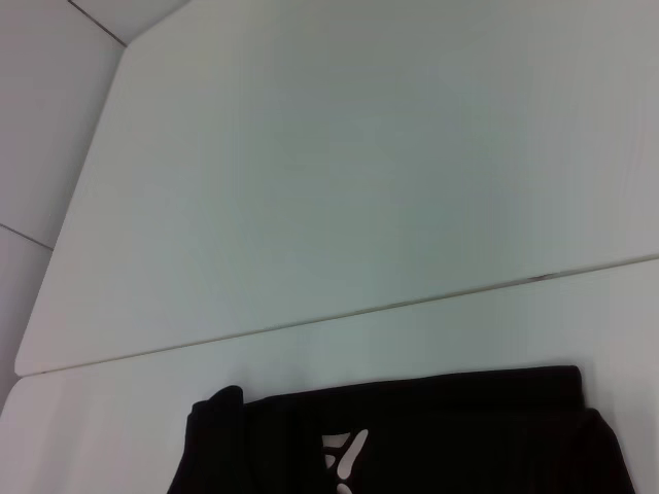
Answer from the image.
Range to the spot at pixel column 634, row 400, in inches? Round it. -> About 13 inches.
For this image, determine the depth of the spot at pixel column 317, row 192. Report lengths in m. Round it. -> About 0.59 metres.
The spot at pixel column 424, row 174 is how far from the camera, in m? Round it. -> About 0.51 metres.
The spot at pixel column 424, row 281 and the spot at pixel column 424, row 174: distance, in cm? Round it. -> About 10 centimetres.
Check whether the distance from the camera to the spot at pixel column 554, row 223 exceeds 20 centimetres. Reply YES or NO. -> YES.
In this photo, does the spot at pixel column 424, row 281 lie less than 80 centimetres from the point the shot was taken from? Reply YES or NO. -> YES.
